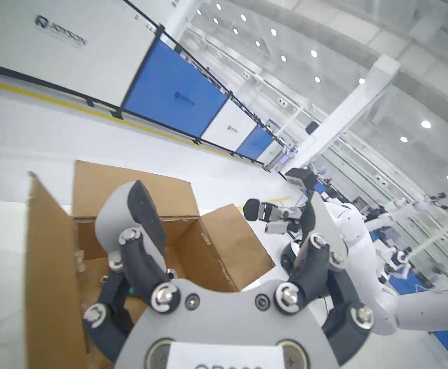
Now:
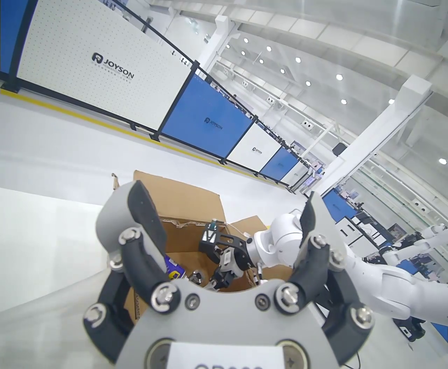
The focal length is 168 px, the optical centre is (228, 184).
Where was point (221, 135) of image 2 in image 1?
[194, 112]
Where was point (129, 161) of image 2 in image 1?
[88, 144]
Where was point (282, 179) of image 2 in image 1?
[258, 158]
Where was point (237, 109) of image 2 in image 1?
[211, 84]
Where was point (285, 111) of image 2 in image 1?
[260, 88]
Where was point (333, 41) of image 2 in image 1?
[309, 14]
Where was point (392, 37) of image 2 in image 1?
[367, 14]
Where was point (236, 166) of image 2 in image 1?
[211, 146]
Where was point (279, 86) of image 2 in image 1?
[254, 59]
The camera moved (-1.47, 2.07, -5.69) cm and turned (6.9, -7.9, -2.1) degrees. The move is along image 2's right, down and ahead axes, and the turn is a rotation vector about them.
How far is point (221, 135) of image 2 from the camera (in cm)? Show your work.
Same point in image 1: (194, 112)
Lens distortion: small
Corrected for the turn = (194, 112) rotated by (-6.9, 7.9, 2.1) degrees = (221, 135)
Disparity in x = 221 - 221 = 0 px, too small to triangulate
Depth by eye: about 300.6 cm
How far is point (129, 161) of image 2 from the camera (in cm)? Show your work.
Same point in image 1: (88, 144)
Lens distortion: too large to triangulate
Depth by eye: about 167.6 cm
